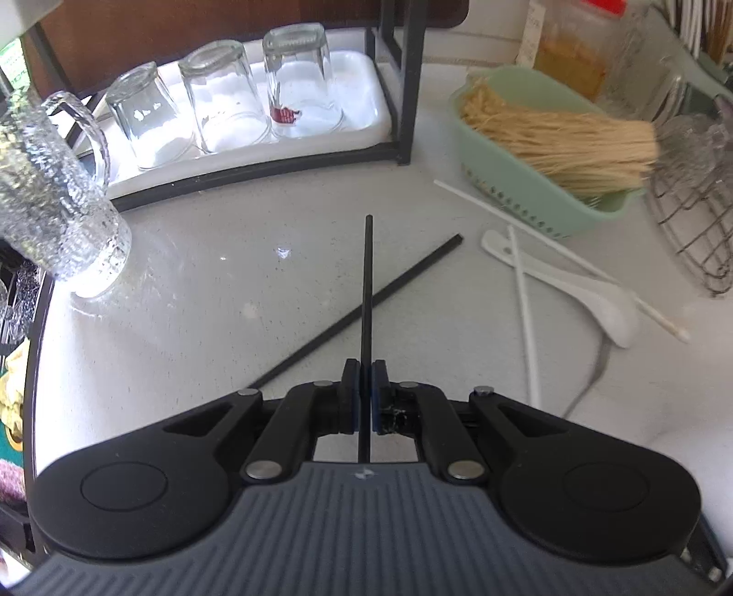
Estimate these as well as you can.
Query: Give me the depth of the mint-green basket located at 518,193. Use millimetres. Leave out the unit.
Result: 199
Query: The white soup spoon located at 591,298 is how far from the camera, in millimetres? Leave out the unit.
Result: 191
Query: Work out how far the pale counter located at 229,294 is from the camera's viewpoint. Use millimetres. Leave out the unit.
Result: 208
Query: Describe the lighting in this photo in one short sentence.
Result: The scene is brightly lit, with glare on the left side of the counter.
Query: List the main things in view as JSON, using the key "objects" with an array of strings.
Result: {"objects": ["black gripper", "upside-down drinking glasses", "white tray", "textured glass mug", "mint-green basket", "bundle of pale thin sticks or noodles", "white spoon", "black sticks", "pale sticks", "jar with red lid", "wire rack or basket"]}
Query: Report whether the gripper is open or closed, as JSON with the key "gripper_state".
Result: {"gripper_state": "closed"}
Query: How much distance lies between the mint-green basket located at 518,193 and the white soup spoon located at 591,298, point to point, in millimetres? Leave out the unit.
Result: 85
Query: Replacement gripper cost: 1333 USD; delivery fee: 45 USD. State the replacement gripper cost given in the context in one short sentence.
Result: The replacement gripper costs 1333 USD.
